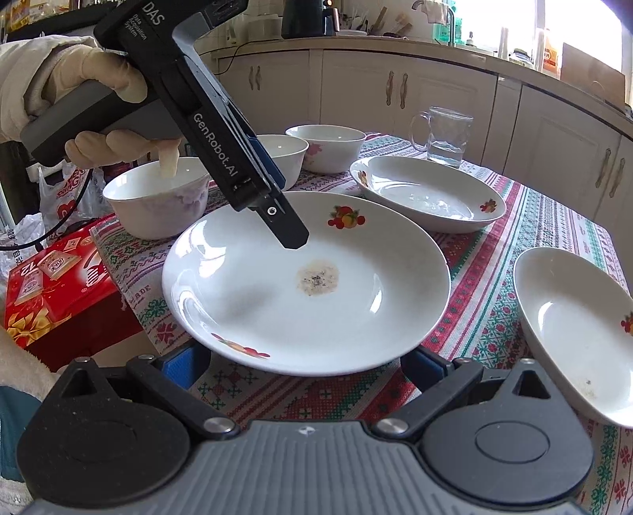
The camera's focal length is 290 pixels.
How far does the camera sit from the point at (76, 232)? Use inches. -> roughly 20.6 in
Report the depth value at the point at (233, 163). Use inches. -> roughly 4.9 in
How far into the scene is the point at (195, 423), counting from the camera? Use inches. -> roughly 2.2 in
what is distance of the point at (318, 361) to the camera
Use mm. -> roughly 139 mm
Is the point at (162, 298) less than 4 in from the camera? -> no
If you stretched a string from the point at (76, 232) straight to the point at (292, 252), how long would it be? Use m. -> roughly 0.603 m
